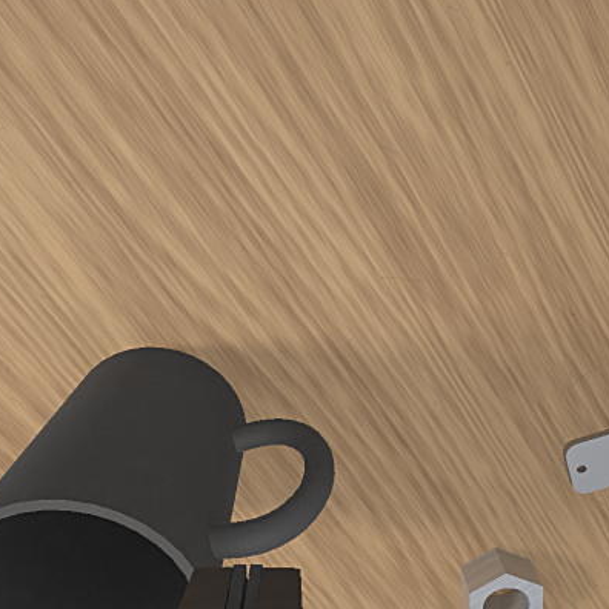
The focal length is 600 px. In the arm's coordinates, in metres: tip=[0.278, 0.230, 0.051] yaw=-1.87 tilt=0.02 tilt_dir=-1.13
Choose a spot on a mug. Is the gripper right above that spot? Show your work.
Mug: at (96, 577)
Going straight down, the gripper lands at: (280, 334)
Gap right in the image ≈ -0.066 m
Gap up in the image ≈ -0.074 m
Image right, in the arm's axes = (cos(yaw), sin(yaw)) = (cos(-1.87), sin(-1.87)) = (-0.295, -0.956)
Image up, in the arm's axes = (-sin(yaw), cos(yaw)) = (0.956, -0.295)
Move = gap right × image right + gap up × image up = -0.066 × (-0.295, -0.956) + (-0.074) × (0.956, -0.295) = (-0.051, 0.085) m
New position = tip + move = (0.278, 0.230) + (-0.051, 0.085) = (0.227, 0.315) m
Distance to move = √((-0.051)² + 0.085²) = 0.099 m
Lined up (within 0.02 m)? 0.099 ≥ 0.02, so no
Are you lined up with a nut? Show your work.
Nut: at (505, 605)
Going straight down, the gripper lands at: (280, 334)
Gap right in the image ≈ 0.102 m
Gap up in the image ≈ -0.134 m
Image right, in the arm's axes = (cos(yaw), sin(yaw)) = (cos(-1.87), sin(-1.87)) = (-0.295, -0.956)
Image up, in the arm's axes = (-sin(yaw), cos(yaw)) = (0.956, -0.295)
Move = gap right × image right + gap up × image up = 0.102 × (-0.295, -0.956) + (-0.134) × (0.956, -0.295) = (-0.158, -0.058) m
New position = tip + move = (0.278, 0.230) + (-0.158, -0.058) = (0.120, 0.172) m
Distance to move = √((-0.158)² + (-0.058)²) = 0.168 m
Lined up (within 0.02 m)? 0.168 ≥ 0.02, so no
